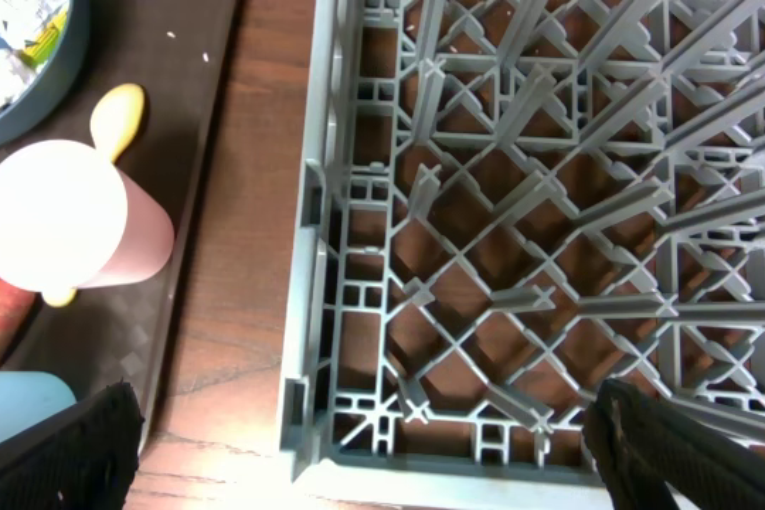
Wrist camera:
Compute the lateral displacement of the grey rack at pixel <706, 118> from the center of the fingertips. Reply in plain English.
From here, 7.6 inches to the right.
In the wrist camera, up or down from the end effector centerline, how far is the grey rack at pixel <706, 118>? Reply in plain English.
Jog 1.4 inches up.
